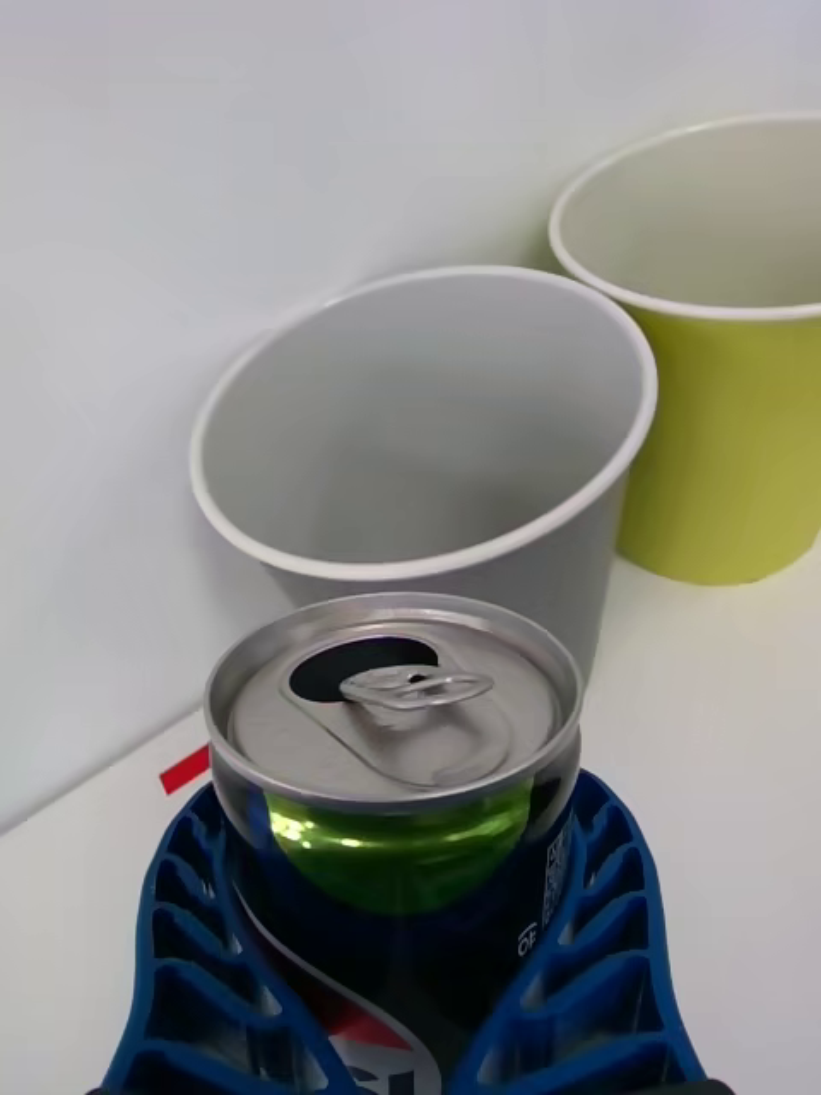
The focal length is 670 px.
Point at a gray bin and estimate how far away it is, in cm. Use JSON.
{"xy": [426, 445], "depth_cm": 42.4}
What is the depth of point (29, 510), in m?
0.35
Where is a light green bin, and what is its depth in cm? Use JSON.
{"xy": [719, 358], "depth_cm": 31.3}
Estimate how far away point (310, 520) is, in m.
0.40
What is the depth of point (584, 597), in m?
0.33
